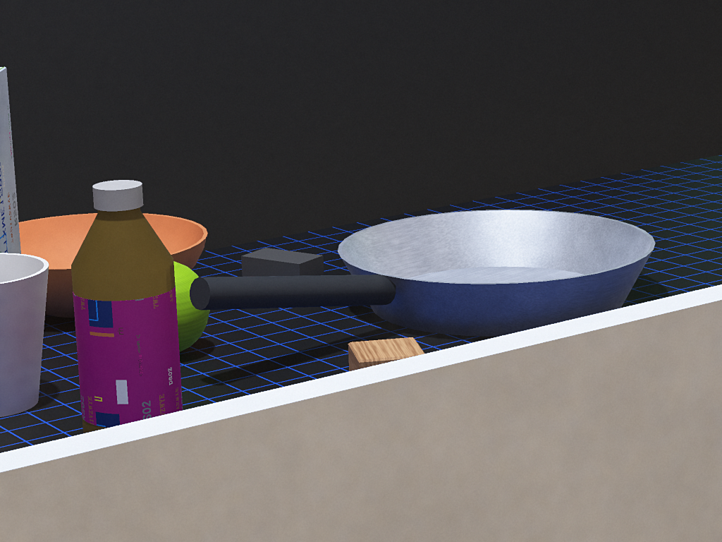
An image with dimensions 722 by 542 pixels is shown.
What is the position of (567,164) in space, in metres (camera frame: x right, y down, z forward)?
(0.229, -0.118, 2.247)

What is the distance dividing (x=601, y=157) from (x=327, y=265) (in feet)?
2.210

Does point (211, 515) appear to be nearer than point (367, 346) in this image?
Yes

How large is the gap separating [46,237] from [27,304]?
355mm

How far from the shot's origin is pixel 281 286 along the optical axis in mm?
1384

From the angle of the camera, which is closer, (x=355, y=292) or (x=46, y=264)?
(x=46, y=264)

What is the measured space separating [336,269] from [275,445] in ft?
2.797

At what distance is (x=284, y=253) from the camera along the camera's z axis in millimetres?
1599

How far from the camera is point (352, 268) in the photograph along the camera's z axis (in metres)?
1.497

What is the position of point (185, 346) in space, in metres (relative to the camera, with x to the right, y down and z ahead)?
(-0.123, 0.053, 1.427)

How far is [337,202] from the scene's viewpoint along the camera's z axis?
208.1 centimetres

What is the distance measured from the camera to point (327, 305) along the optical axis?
4.663 ft

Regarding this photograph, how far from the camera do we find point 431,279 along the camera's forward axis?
5.268ft

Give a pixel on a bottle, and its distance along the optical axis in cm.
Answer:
(125,314), 122.1 cm

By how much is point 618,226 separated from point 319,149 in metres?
0.530

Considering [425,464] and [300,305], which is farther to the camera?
[300,305]

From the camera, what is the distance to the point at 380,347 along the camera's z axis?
128.6 cm

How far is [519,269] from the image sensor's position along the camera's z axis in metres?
1.628
